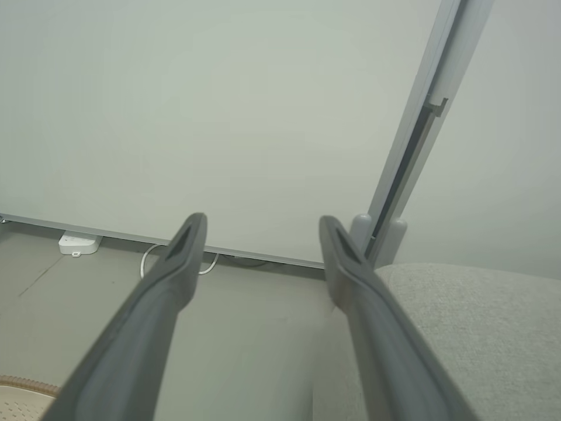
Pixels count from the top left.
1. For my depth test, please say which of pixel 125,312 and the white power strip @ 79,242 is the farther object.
That would be the white power strip @ 79,242.
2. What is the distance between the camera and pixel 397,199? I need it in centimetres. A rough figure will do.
Pixel 397,199 sits about 63cm away.
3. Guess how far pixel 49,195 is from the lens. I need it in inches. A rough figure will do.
About 26in.
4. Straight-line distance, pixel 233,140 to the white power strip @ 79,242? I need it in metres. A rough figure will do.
They're about 0.52m apart.
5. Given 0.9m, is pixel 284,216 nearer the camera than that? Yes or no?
yes
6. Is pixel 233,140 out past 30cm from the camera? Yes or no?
yes
